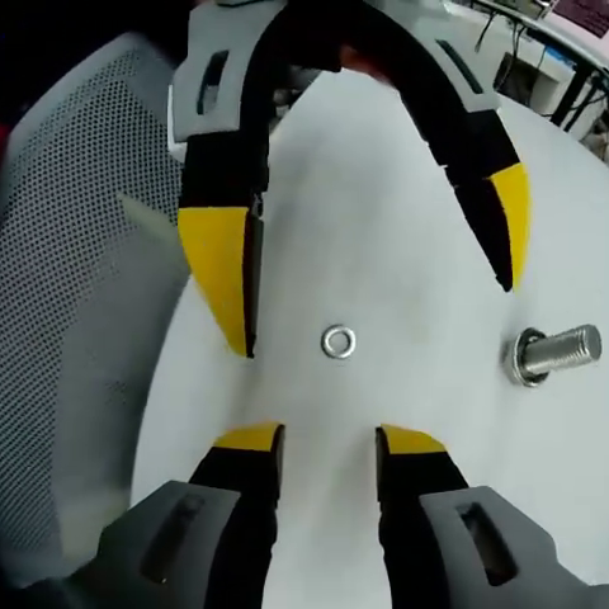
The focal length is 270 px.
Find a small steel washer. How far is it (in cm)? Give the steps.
Pixel: (339, 354)
Edges: (321, 341), (355, 341)
Apparent span = 355 − 321 = 34 px
Real span ≈ 1.9 cm
Depth = focal length × real span ÷ apparent span = 270 × 1.9 ÷ 34 = 15.1 cm
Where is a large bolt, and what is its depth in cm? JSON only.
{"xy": [536, 354], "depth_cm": 11.2}
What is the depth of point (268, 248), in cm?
16.7
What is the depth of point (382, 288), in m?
0.155
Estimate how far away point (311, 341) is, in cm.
14.8
